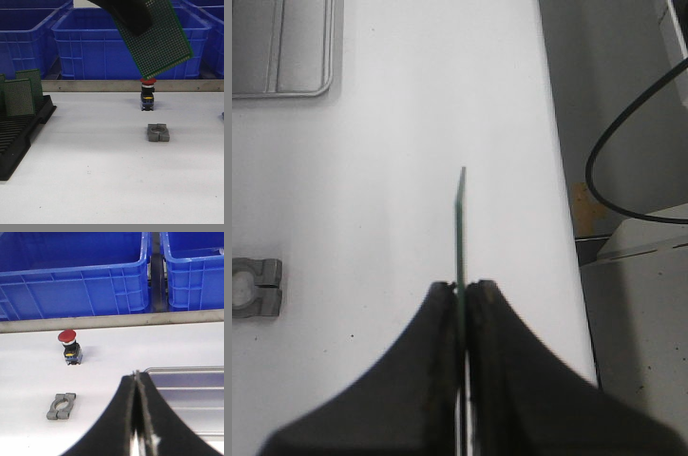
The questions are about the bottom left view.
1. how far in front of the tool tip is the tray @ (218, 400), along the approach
About 28.9 cm.
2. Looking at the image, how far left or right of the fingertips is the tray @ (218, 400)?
Right by 14.8 cm.
